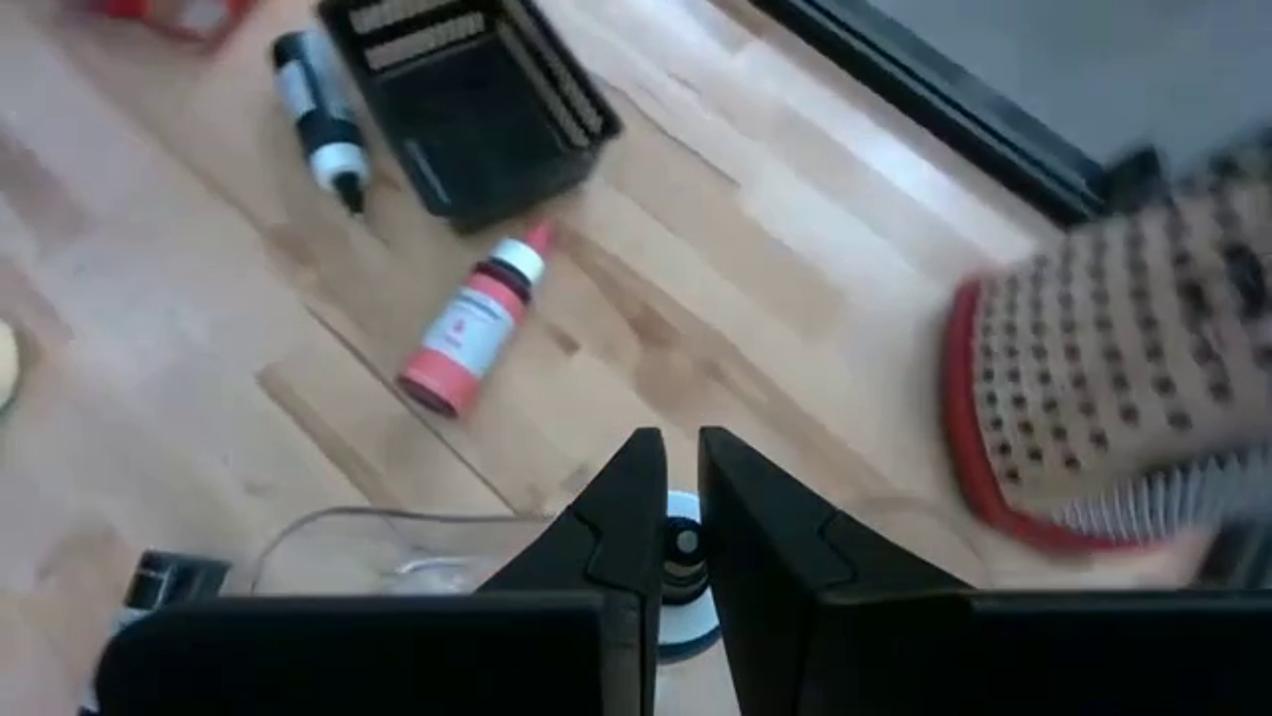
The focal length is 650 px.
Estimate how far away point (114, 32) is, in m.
0.40
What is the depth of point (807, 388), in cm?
36.4
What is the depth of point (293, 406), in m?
0.33
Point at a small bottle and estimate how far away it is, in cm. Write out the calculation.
Location: (470, 331)
Opposite edges: (424, 405), (536, 224)
Size in pixels = sqrt((536 - 424)^2 + (405 - 224)^2) = 213 px
Physical size ≈ 11.3 cm
Depth = focal length * physical size / size in pixels = 650 * 11.3 / 213 = 34.5 cm
